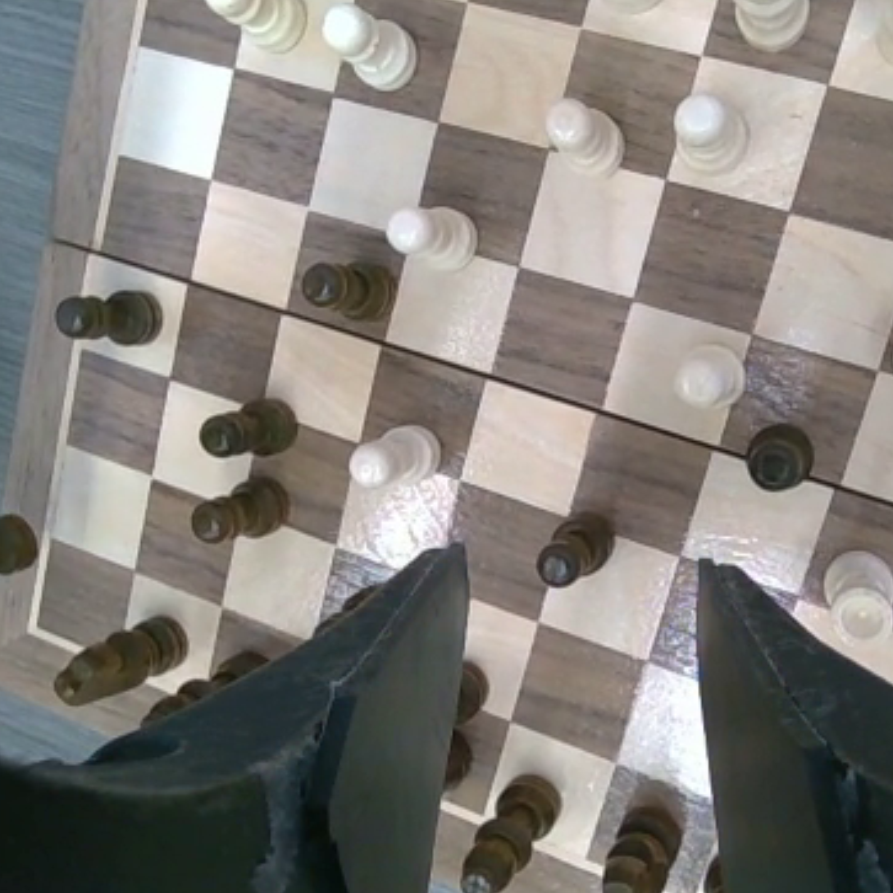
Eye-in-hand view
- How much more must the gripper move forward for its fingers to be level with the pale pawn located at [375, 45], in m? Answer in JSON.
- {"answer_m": 0.138}
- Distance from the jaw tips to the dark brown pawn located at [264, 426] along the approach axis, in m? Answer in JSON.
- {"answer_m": 0.088}
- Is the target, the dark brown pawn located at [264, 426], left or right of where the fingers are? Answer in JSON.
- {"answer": "left"}
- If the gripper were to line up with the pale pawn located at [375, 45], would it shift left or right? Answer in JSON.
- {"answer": "left"}
